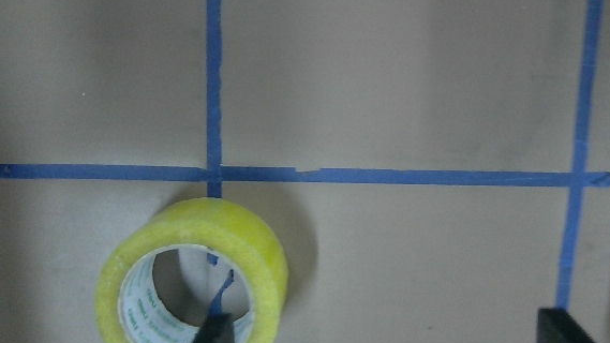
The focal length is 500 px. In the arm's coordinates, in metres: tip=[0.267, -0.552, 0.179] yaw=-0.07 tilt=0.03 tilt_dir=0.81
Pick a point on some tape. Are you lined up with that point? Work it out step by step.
Tape: pixel (146, 338)
Spot straight below the gripper: (360, 208)
Gap right in the picture ~ -0.138 m
Gap up in the picture ~ -0.074 m
Picture right, in the arm's axes = (cos(yaw), sin(yaw)) = (cos(-0.07), sin(-0.07)) = (0.998, -0.070)
Picture up, in the arm's axes = (-sin(yaw), cos(yaw)) = (0.070, 0.998)
Move = gap right * picture right + gap up * picture up = -0.138 * (0.998, -0.070) + (-0.074) * (0.070, 0.998) = (-0.143, -0.064) m
Goal = tip + move = (0.267, -0.552) + (-0.143, -0.064) = (0.124, -0.616) m
Distance to move = sqrt((-0.143)**2 + (-0.064)**2) = 0.157 m
Lined up (within 0.02 m)? 0.157 >= 0.02, so no
